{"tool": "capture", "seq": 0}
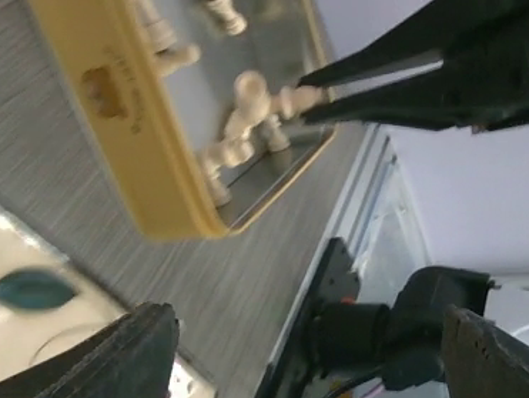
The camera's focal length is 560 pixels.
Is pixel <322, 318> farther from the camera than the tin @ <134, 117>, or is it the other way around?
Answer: pixel <322, 318>
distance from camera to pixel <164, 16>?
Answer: ~14.0 in
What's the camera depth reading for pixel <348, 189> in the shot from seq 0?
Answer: ~22.9 in
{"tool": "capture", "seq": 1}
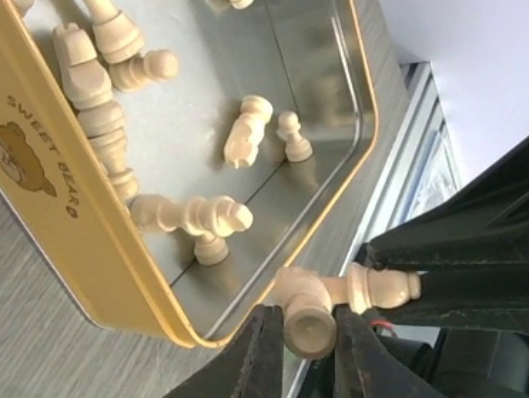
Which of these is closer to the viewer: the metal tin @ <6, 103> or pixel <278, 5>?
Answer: the metal tin @ <6, 103>
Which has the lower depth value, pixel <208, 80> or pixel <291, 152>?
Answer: pixel <208, 80>
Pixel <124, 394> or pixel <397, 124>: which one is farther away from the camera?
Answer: pixel <397, 124>
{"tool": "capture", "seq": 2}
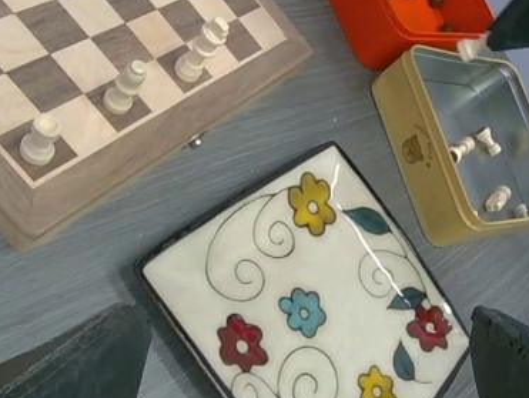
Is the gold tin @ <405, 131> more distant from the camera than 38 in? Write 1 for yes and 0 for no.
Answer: 0
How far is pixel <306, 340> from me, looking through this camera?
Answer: ~14.9 in
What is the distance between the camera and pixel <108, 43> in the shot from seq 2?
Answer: ~14.9 in
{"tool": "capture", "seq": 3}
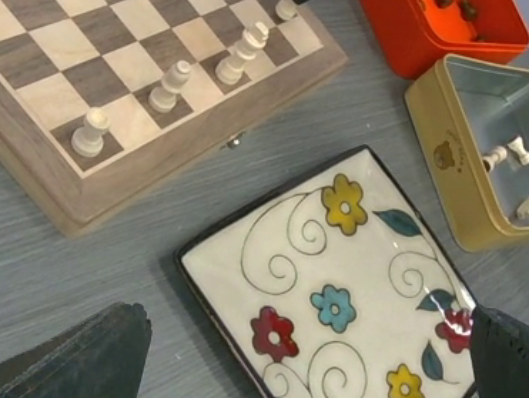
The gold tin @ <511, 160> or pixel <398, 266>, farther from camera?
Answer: the gold tin @ <511, 160>
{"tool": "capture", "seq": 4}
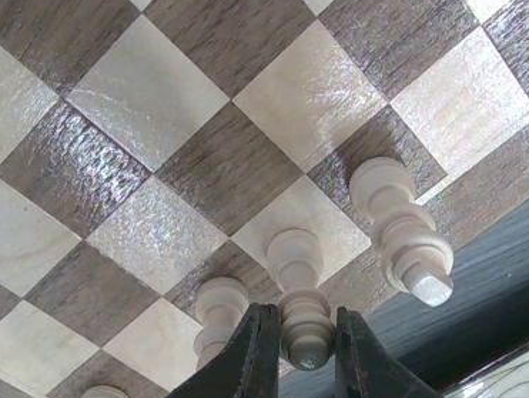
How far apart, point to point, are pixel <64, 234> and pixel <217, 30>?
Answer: ~2.9 in
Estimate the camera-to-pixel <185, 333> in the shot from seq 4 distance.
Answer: ~7.4 in
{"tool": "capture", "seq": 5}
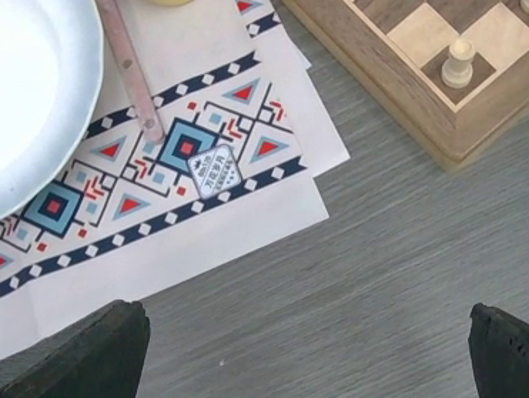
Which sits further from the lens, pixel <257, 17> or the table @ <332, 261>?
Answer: pixel <257, 17>
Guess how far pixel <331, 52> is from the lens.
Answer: ~14.0 in
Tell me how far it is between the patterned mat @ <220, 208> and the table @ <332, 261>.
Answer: ~3.0 in
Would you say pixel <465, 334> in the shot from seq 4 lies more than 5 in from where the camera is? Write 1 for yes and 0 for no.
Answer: 1
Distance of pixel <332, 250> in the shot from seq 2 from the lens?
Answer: ~16.7 in
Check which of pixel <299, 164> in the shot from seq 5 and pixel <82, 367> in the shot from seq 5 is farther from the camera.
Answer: pixel <299, 164> in the shot from seq 5
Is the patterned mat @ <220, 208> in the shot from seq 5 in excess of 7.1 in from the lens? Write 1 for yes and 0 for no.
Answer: 1
